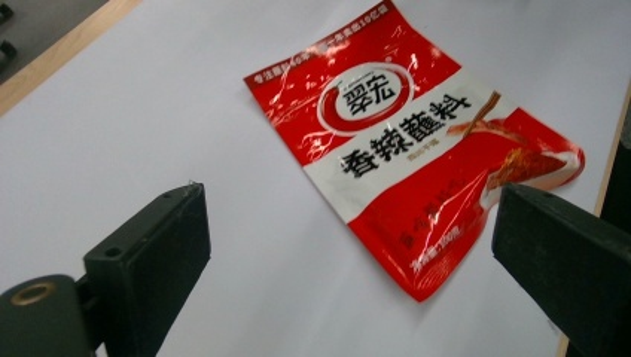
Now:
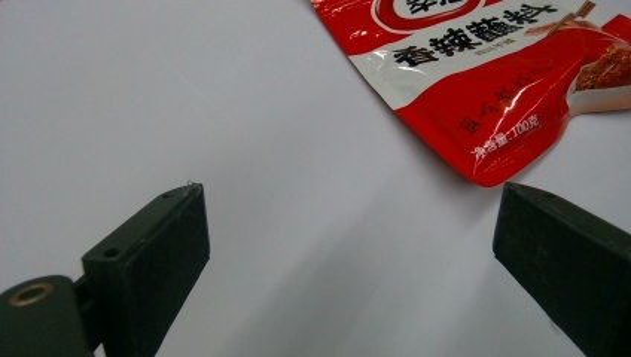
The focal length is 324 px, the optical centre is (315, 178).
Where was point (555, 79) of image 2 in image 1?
[469, 191]
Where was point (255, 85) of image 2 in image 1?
[226, 205]
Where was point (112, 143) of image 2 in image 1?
hidden
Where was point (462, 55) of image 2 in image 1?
[397, 160]
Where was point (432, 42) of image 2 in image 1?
[372, 144]
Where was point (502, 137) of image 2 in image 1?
[432, 249]
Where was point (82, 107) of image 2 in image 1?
[76, 247]
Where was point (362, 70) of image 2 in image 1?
[316, 182]
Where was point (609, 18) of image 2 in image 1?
[511, 111]
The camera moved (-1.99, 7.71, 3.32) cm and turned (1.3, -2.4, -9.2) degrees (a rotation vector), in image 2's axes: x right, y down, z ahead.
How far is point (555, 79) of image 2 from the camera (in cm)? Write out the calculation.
Match in image 1: (469, 191)
Lens distortion: small
Corrected for the turn = (469, 191) rotated by (-1.3, 2.4, 9.2) degrees = (481, 225)
Shift in y = 225 - 79 = 146 px
Pixels from centre = 225 - 178 = 47 px
Depth = (focal length * move down - pixels from centre * move ahead) / shift = (324 * 7.71 - 47 * 3.32) / 146 = (2498.04 - 156.04) / 146 = 2342 / 146 = 16.0 cm
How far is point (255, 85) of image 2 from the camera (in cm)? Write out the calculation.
Match in image 1: (226, 205)
Lens distortion: small
Corrected for the turn = (226, 205) rotated by (-1.3, 2.4, 9.2) degrees = (237, 199)
Shift in y = 199 - 85 = 114 px
Pixels from centre = 199 - 178 = 21 px
Depth = (focal length * move down - pixels from centre * move ahead) / shift = (324 * 7.71 - 21 * 3.32) / 114 = (2498.04 - 69.72) / 114 = 2428.32 / 114 = 21.3 cm
